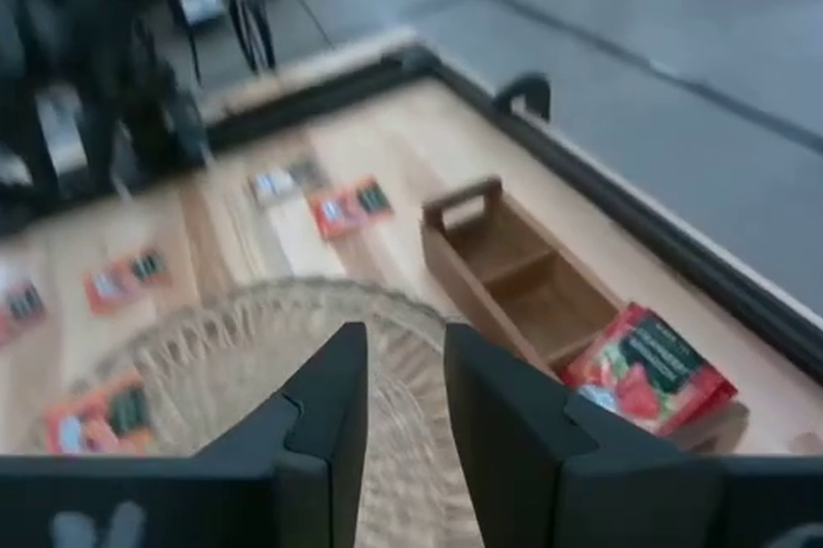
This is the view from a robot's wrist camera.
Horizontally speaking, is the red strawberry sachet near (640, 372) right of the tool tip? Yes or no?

yes

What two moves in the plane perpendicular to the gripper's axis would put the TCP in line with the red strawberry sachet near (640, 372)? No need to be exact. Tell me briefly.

It's 0.15 metres to the right and 0.12 metres down.

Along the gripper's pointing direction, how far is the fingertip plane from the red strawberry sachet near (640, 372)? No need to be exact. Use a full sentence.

Along where the gripper points, the separation between its tips and the red strawberry sachet near (640, 372) is 0.17 metres.

